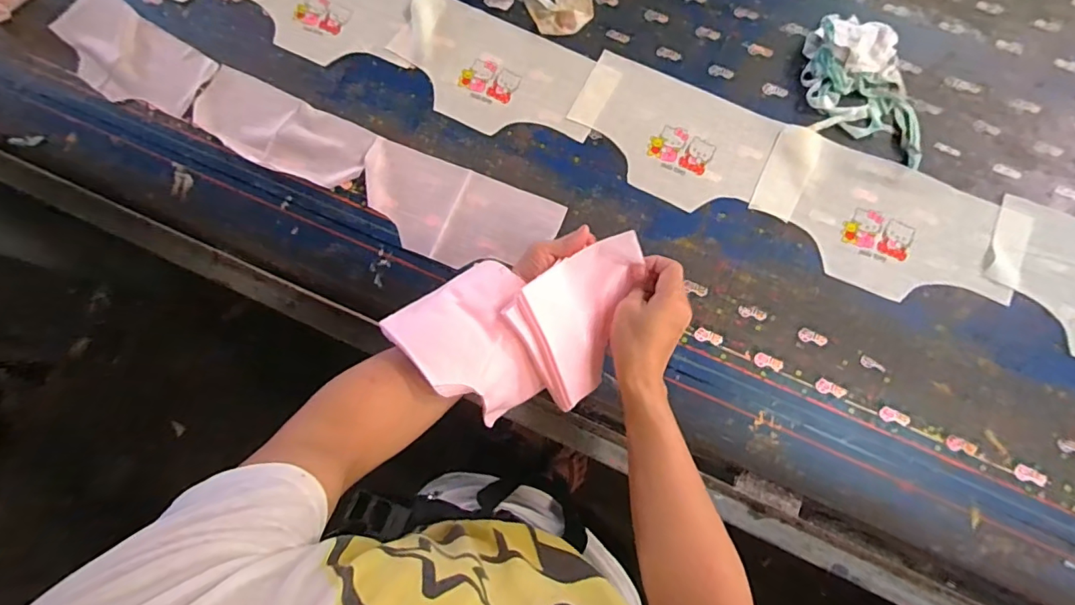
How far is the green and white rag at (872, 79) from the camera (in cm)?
66.4
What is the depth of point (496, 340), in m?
0.474
